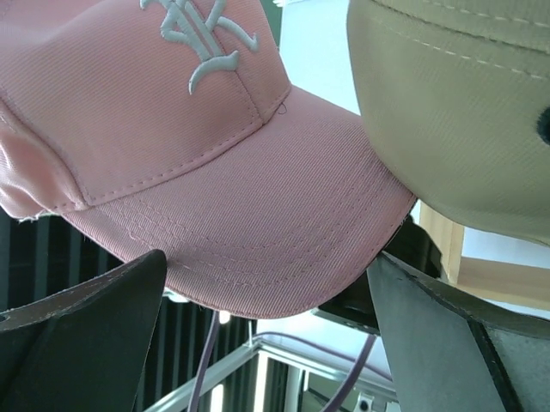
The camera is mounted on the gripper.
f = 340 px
Operator: how much farther is the spot at pixel [153, 369] compared to the spot at pixel [343, 243]
[mm] Roughly is fine. Answer in a sentence.
Robot: The additional distance from the camera to the spot at pixel [153, 369], beyond the spot at pixel [343, 243], is 2032 millimeters.
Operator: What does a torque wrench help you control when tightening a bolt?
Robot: How tightly it is turned.
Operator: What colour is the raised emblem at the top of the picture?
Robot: The emblem is a pale grey or silvery white.
Operator: Which object, the spot at [456, 112] or the spot at pixel [327, 19], has more distance to the camera? Answer in a sentence.
Robot: Depth comparison of the spot at [456, 112] and the spot at pixel [327, 19]: the farther is the spot at pixel [327, 19].
Operator: Which sits in front relative to the camera, the spot at pixel [408, 389] or the spot at pixel [482, 384]? Answer in a sentence.
Robot: Out of the spot at pixel [408, 389] and the spot at pixel [482, 384], closest to the camera is the spot at pixel [482, 384].
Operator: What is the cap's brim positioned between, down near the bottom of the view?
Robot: The two dark gripper fingers.
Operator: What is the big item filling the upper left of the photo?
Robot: A pink baseball cap.
Operator: From the camera's point of view, which is nearer: the spot at pixel [178, 212] or the spot at pixel [467, 133]? Answer in a sentence.
Robot: Depth-wise, of the spot at pixel [178, 212] and the spot at pixel [467, 133], the nearer is the spot at pixel [467, 133].
